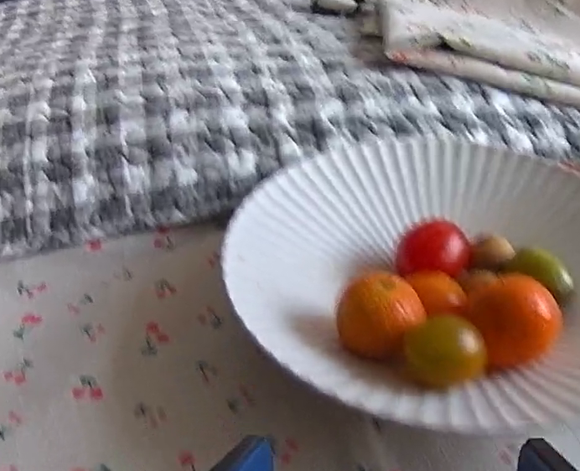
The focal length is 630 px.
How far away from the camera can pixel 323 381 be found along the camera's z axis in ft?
0.719

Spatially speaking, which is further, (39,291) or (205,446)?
(39,291)

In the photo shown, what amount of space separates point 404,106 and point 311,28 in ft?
0.558

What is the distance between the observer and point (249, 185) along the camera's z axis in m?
0.372

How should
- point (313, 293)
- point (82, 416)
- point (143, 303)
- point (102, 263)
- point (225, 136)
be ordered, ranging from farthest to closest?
1. point (225, 136)
2. point (102, 263)
3. point (143, 303)
4. point (313, 293)
5. point (82, 416)

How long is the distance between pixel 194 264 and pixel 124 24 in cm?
35.1

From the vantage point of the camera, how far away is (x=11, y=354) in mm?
293

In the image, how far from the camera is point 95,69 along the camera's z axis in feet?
1.408

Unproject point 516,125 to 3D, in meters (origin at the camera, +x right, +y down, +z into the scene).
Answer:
(0.154, -0.079, 0.407)

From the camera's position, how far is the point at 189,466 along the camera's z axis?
0.235 m

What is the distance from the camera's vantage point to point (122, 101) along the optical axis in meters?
0.391

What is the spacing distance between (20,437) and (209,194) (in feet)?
0.580

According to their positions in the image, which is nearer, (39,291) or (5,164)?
(39,291)

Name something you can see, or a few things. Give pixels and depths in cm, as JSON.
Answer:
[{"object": "grey-and-white checked quilt", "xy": [85, 108], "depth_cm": 38.5}, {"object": "glossy red tomato", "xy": [433, 249], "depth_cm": 29.2}, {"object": "wide white ribbed ceramic bowl", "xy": [303, 217], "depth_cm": 32.6}]

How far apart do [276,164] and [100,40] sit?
0.247 meters

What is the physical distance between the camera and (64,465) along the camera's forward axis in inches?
9.33

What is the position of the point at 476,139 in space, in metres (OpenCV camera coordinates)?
(0.120, -0.065, 0.395)

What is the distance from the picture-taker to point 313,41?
1.600 ft
